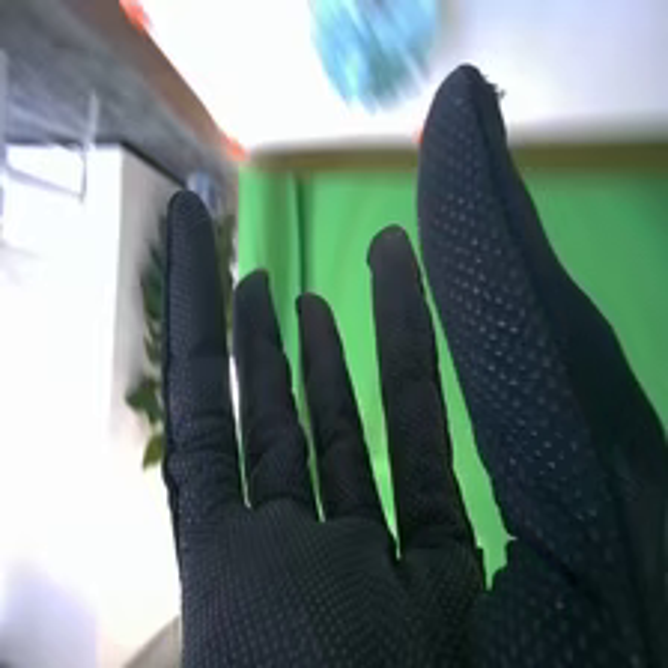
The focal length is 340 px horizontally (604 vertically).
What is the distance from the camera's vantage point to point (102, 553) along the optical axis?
8.106 feet

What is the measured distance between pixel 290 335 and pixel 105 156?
2.100 m

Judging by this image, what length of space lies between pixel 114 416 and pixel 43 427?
21.28 inches

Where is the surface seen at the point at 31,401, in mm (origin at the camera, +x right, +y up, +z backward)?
(-2301, -294, -2512)

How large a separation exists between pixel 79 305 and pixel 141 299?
0.404 meters

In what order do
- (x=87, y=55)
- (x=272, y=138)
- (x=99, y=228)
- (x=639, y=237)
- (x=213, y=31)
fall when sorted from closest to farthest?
(x=213, y=31) < (x=272, y=138) < (x=639, y=237) < (x=87, y=55) < (x=99, y=228)

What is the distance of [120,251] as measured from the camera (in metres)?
2.410

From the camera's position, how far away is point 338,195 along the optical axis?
1.162 metres

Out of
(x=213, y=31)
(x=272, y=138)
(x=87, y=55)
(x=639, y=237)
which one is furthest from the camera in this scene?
(x=87, y=55)

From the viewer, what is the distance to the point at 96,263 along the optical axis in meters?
2.434

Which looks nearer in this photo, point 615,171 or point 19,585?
point 615,171

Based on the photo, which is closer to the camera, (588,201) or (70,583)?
(588,201)

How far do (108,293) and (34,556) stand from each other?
124.9 centimetres

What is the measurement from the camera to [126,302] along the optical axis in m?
2.500

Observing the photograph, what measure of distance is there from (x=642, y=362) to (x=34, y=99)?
113.95 inches

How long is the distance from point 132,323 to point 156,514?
3.259ft

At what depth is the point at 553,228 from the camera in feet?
3.059

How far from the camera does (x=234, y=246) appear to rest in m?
2.816

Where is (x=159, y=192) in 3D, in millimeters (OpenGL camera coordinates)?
(-1410, 622, -2658)

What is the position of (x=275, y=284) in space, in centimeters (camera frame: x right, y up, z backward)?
(-21.6, 9.3, -118.9)

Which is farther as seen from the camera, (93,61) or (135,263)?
(135,263)

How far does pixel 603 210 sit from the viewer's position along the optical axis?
897mm

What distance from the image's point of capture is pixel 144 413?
2.731m
